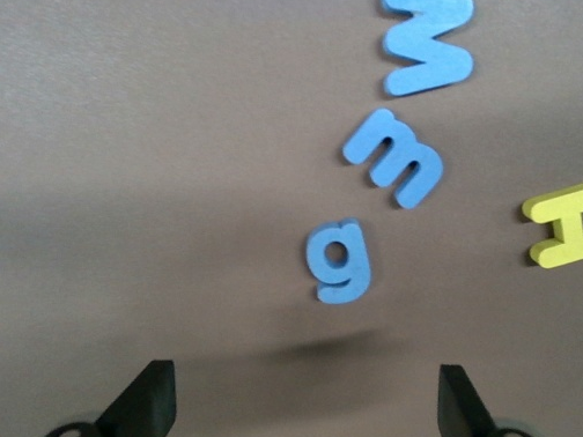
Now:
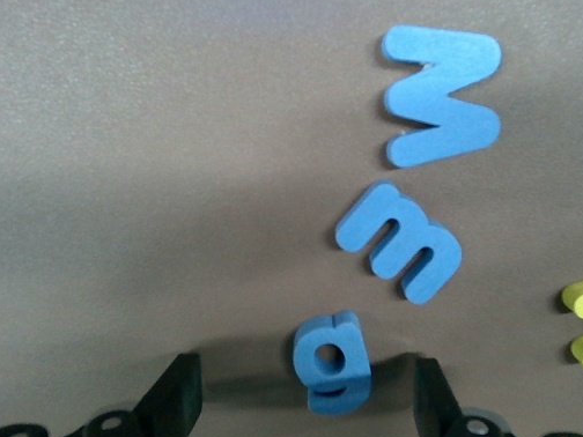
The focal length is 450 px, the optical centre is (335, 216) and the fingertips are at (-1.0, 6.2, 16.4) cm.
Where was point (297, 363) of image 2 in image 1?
[310, 259]
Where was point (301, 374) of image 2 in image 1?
[313, 268]
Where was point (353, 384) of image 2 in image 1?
[356, 276]
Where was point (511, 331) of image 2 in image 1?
[482, 237]
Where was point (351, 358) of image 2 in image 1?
[353, 254]
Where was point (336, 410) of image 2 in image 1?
[342, 298]
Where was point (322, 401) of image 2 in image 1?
[330, 291]
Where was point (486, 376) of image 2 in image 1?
[462, 275]
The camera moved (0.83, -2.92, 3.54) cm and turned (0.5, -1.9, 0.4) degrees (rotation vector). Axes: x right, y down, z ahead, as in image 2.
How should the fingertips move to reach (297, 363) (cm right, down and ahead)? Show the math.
Same point in image 1: (310, 259)
Lens distortion: small
Corrected for the turn = (310, 259) rotated by (-0.5, 1.9, -0.4) degrees = (325, 263)
Disparity in y = 263 - 363 = -100 px
Pixels from centre = 263 - 216 = 47 px
Depth = (focal length * move down - pixels from centre * move ahead) / disparity = (450 * (-2.92) - 47 * 3.54) / (-100) = (-1314 - 166.38) / (-100) = -1480.38 / (-100) = 14.8 cm
Right of the camera = (x - centre x) * depth / focal length = (297 - 335) * 14.8 / 450 = -1.2 cm
Down from the camera = (y - centre y) * depth / focal length = (363 - 216) * 14.8 / 450 = 4.8 cm
From the fingertips = (right, down, depth) - fingertips = (-1.2, 4.8, 14.8) - (-1.0, 6.2, 16.4) = (-0.2, -1.4, -1.6) cm
Between the fingers? maybe
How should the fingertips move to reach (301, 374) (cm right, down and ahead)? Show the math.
Same point in image 1: (313, 268)
Lens distortion: small
Corrected for the turn = (313, 268) rotated by (-0.5, 1.9, -0.4) degrees = (328, 272)
Disparity in y = 272 - 374 = -102 px
Pixels from centre = 272 - 216 = 56 px
Depth = (focal length * move down - pixels from centre * move ahead) / disparity = (450 * (-2.92) - 56 * 3.54) / (-102) = (-1314 - 198.24) / (-102) = -1512.24 / (-102) = 14.8 cm
Right of the camera = (x - centre x) * depth / focal length = (301 - 335) * 14.8 / 450 = -1.1 cm
Down from the camera = (y - centre y) * depth / focal length = (374 - 216) * 14.8 / 450 = 5.2 cm
From the fingertips = (right, down, depth) - fingertips = (-1.1, 5.2, 14.8) - (-1.0, 6.2, 16.4) = (-0.1, -1.0, -1.6) cm
Between the fingers? maybe
